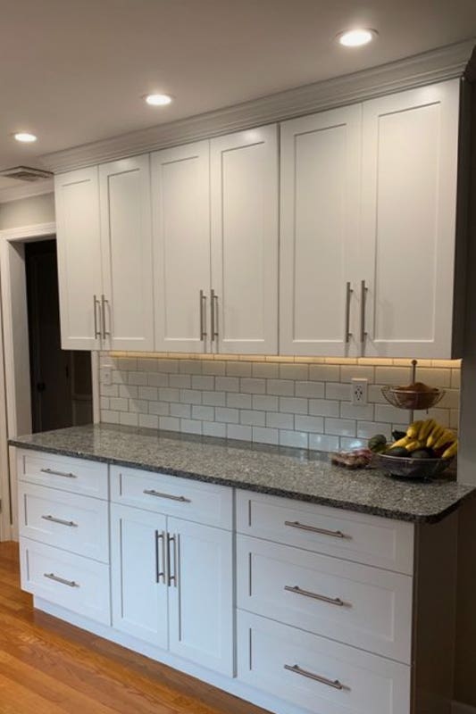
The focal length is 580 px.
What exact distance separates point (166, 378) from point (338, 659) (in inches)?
69.0

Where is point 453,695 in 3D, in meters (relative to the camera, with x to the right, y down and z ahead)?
(0.82, 1.28, 2.19)

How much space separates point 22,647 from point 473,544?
214 centimetres

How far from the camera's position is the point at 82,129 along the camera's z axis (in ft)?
8.96

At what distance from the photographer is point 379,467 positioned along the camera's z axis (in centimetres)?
237

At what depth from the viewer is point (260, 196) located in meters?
2.47

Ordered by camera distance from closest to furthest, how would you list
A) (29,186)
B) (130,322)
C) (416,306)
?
(416,306) → (130,322) → (29,186)

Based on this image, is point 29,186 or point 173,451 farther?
point 29,186

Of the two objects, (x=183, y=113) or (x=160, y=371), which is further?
(x=160, y=371)

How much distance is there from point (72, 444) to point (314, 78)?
2.01m

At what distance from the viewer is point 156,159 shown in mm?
2801

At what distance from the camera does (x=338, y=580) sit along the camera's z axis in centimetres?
200

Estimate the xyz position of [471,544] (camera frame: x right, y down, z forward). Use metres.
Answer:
(0.87, 0.70, 2.17)

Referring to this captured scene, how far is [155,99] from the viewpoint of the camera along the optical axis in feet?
7.73

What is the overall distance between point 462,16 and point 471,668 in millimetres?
2228

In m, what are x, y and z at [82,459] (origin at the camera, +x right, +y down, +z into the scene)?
(-0.74, 0.49, 2.77)

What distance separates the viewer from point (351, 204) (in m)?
2.23

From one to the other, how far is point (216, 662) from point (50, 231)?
2652 millimetres

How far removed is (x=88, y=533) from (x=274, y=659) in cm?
110

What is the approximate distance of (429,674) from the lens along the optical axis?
1.99 meters

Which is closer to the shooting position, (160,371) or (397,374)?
(397,374)

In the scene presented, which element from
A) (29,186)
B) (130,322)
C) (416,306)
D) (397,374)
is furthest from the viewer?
(29,186)

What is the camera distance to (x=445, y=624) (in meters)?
2.10
